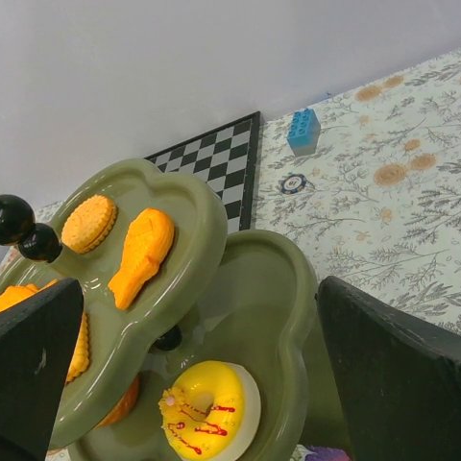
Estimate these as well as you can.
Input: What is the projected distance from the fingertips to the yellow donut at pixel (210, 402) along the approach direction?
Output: 0.7 centimetres
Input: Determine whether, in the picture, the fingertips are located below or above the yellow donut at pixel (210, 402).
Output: above
